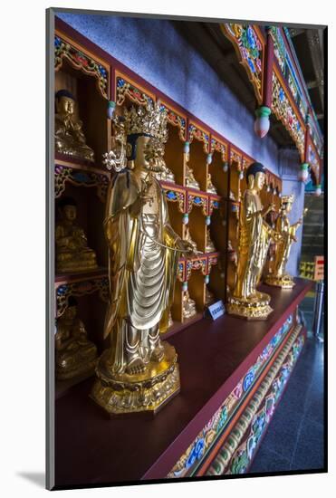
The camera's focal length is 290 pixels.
the golden standing buddha statue @ (138,272) overall length (mm) ... 1084
the small gold buddha figurine @ (252,251) longest visible dimension (mm) ... 1064
true length of the golden seated buddha statue @ (72,345) (mm) ... 316
viewer distance to the golden standing buddha statue @ (138,272) (mm) ... 988
